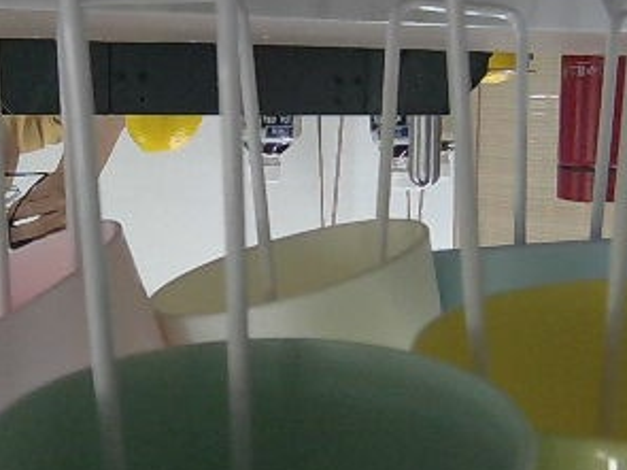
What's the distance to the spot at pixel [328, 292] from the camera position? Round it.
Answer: 22 centimetres
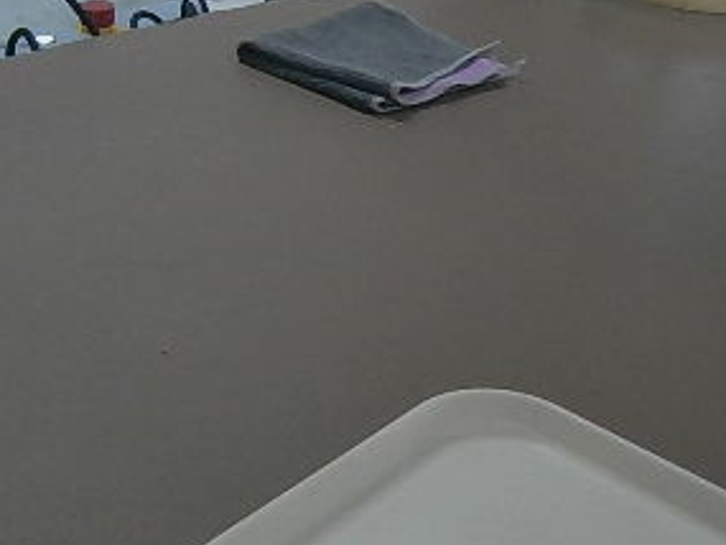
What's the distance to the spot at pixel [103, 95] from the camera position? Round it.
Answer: 65 centimetres
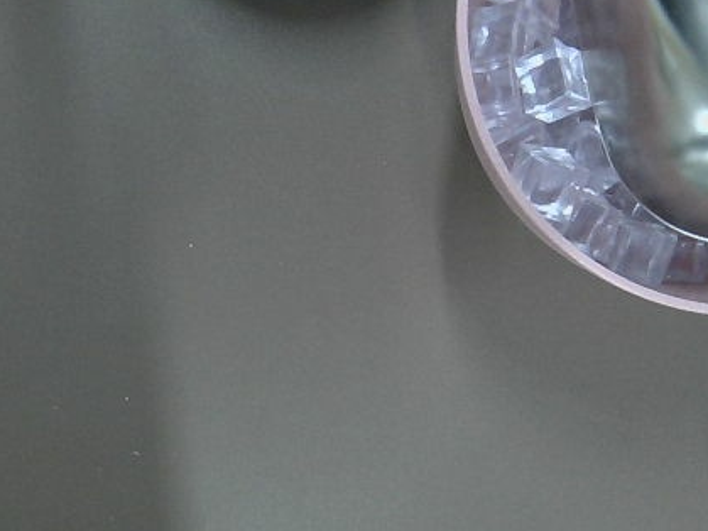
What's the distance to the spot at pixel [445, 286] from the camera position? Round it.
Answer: 37 centimetres
